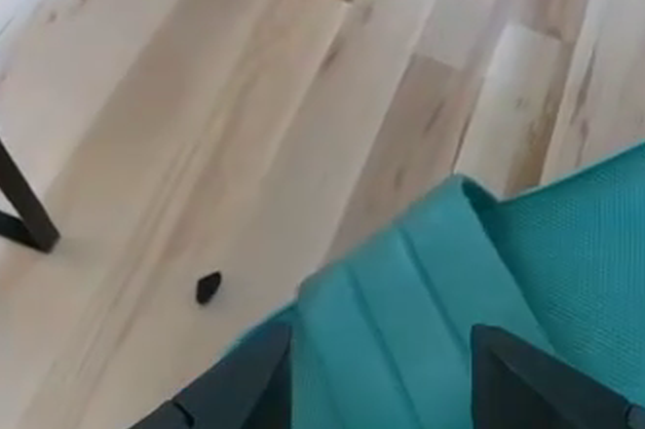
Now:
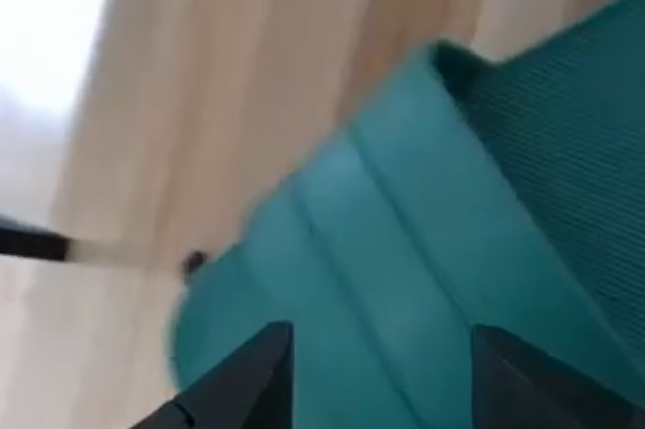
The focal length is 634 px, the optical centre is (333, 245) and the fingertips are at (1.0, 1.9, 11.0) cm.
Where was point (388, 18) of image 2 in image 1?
[392, 161]
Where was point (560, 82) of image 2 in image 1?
[552, 222]
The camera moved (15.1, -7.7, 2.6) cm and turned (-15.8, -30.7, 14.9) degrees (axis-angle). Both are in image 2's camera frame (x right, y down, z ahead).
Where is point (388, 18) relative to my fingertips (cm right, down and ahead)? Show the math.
Same point in image 1: (392, 161)
Lens distortion: small
Without the rotation = (392, 161) rotated by (15.8, 30.7, -14.9) degrees = (755, -146)
Shift in x = 755 - 388 = 367 px
Pixels from centre = 755 - 333 = 422 px
Depth = (focal length * move right - pixels from centre * move ahead) / shift = (634 * 15.1 - 422 * 2.6) / 367 = (9573.4 - 1097.2) / 367 = 8476.2 / 367 = 23.1 cm
Right of the camera = (x - centre x) * depth / focal length = (388 - 333) * 23.1 / 634 = 2.0 cm
Down from the camera = (y - centre y) * depth / focal length = (18 - 245) * 23.1 / 634 = -8.3 cm
From the fingertips = (right, down, depth) - fingertips = (2.0, -8.3, 23.1) - (1.0, 1.9, 11.0) = (1.0, -10.2, 12.1) cm
Between the fingers? no
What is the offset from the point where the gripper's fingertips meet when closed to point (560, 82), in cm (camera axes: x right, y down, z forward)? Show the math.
Same point in image 1: (552, 222)
Lens distortion: small
Without the rotation = (552, 222) rotated by (15.8, 30.7, -14.9) degrees = (1072, -171)
Shift in x = 1072 - 560 = 512 px
Pixels from centre = 1072 - 333 = 739 px
Depth = (focal length * move right - pixels from centre * move ahead) / shift = (634 * 15.1 - 739 * 2.6) / 512 = (9573.4 - 1921.4) / 512 = 7652 / 512 = 14.9 cm
Right of the camera = (x - centre x) * depth / focal length = (560 - 333) * 14.9 / 634 = 5.3 cm
Down from the camera = (y - centre y) * depth / focal length = (82 - 245) * 14.9 / 634 = -3.8 cm
From the fingertips = (right, down, depth) - fingertips = (5.3, -3.8, 14.9) - (1.0, 1.9, 11.0) = (4.3, -5.7, 3.9) cm
Between the fingers? no
